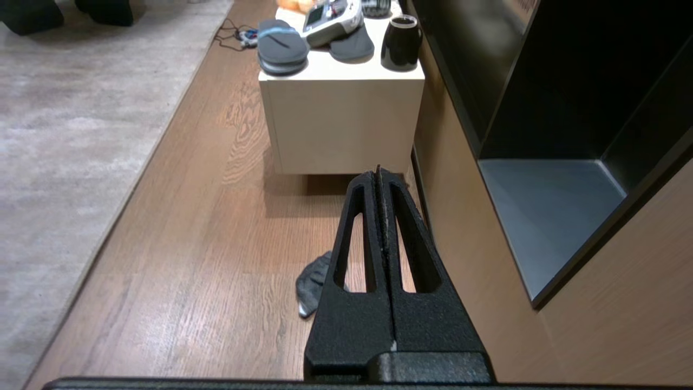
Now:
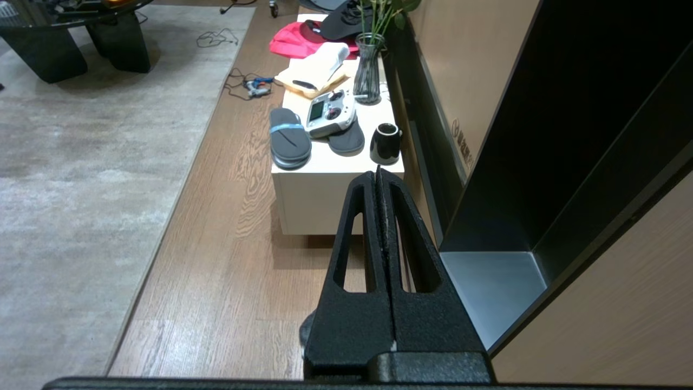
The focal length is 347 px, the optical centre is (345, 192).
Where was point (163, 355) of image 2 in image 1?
[127, 314]
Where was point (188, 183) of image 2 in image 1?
[169, 130]
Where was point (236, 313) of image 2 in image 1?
[219, 266]
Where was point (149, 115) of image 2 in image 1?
[129, 65]
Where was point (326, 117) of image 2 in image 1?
[326, 19]
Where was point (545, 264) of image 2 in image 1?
[621, 172]
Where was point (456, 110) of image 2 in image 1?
out of view
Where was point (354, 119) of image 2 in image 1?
[361, 22]
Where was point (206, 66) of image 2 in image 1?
[195, 20]
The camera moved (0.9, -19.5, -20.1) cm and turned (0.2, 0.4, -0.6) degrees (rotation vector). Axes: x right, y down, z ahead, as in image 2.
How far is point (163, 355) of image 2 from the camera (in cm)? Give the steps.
Same point in image 1: (127, 314)
Lens distortion: small
With the camera's turn undone = (127, 314) rotated by (-0.2, -0.4, 0.6) degrees = (122, 314)
Shift in x = 122 - 163 = -41 px
Pixels from centre = 122 - 345 = -223 px
Depth = (focal length · move right - pixels from centre · move ahead) / shift = (347 · 0.9 - (-223) · (-20.1)) / (-41) = (312.3 - 4482.3) / (-41) = -4170 / (-41) = 101.7 cm
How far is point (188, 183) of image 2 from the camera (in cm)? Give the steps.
Same point in image 1: (169, 130)
Lens distortion: small
With the camera's turn undone = (169, 130) rotated by (-0.2, -0.4, 0.6) degrees = (167, 129)
Shift in y = 129 - 183 = -54 px
Pixels from centre = 129 - 192 = -63 px
Depth = (focal length · move down - pixels from centre · move ahead) / shift = (347 · (-19.5) - (-63) · (-20.1)) / (-54) = (-6766.5 - 1266.3) / (-54) = -8032.8 / (-54) = 148.8 cm
